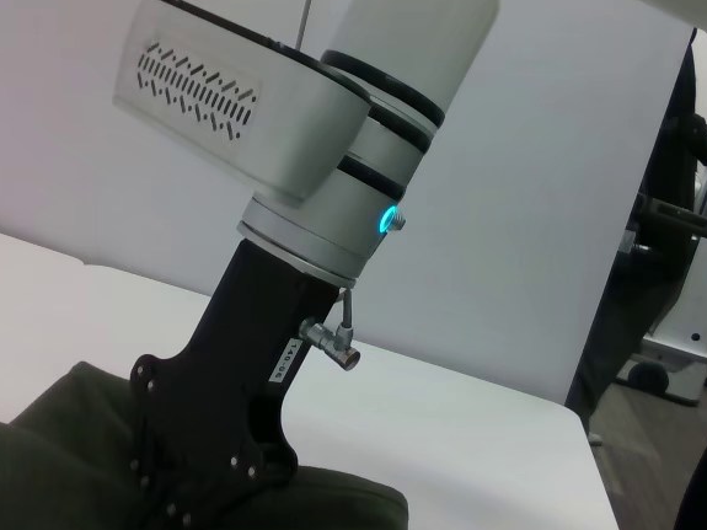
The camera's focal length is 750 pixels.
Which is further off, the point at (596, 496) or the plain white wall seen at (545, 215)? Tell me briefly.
Probably the plain white wall seen at (545, 215).
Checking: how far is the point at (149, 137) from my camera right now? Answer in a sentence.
The point at (149, 137) sits about 843 millimeters away.
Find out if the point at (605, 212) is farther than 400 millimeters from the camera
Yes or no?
yes
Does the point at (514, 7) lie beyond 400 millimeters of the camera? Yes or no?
yes
